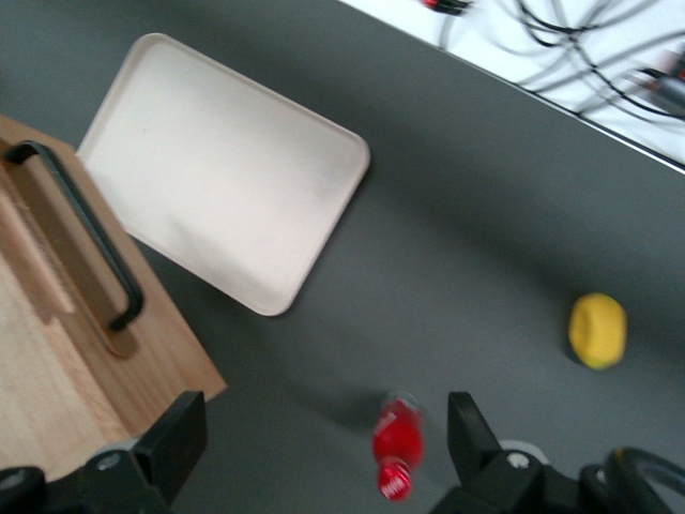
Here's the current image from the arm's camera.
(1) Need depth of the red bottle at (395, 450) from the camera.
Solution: 15.5 in
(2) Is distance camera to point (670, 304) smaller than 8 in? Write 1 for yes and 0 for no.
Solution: 0
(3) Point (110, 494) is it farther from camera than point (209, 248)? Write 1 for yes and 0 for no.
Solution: 0
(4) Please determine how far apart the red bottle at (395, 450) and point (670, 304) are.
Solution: 14.8 in
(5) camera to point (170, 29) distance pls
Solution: 22.9 in
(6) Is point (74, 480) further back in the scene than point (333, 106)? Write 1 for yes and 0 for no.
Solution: 0
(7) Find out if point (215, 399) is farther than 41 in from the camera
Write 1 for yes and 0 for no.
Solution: 0
